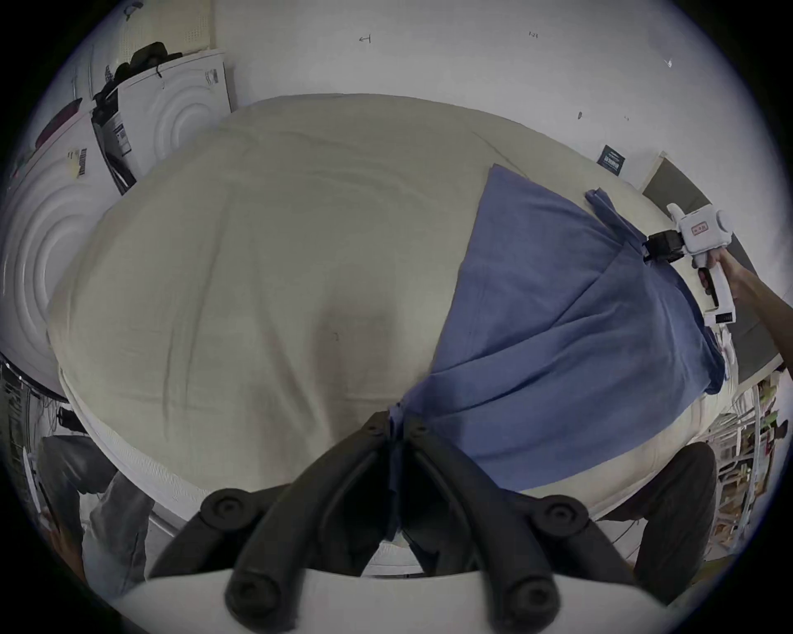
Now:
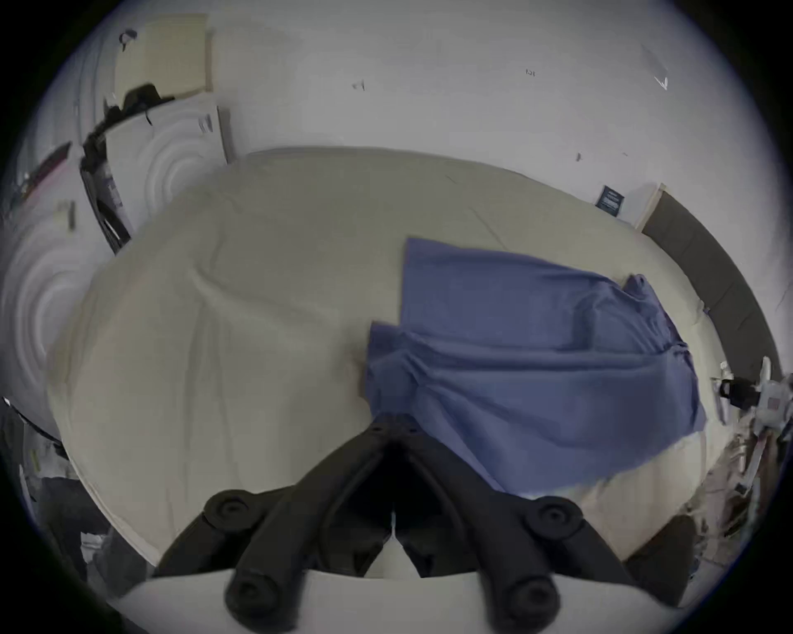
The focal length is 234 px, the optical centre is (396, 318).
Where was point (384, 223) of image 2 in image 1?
[403, 138]
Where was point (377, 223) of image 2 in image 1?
[396, 137]
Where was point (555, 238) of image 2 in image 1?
[559, 171]
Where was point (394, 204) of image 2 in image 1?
[409, 128]
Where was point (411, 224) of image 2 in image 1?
[427, 140]
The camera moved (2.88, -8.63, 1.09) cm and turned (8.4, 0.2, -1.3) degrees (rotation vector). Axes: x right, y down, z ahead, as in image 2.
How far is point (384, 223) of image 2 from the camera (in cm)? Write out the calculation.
Match in image 1: (403, 138)
Lens distortion: too large to triangulate
Estimated depth ≈ 29.0 cm
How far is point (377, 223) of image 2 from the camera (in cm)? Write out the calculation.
Match in image 1: (396, 137)
Lens distortion: too large to triangulate
Estimated depth ≈ 28.8 cm
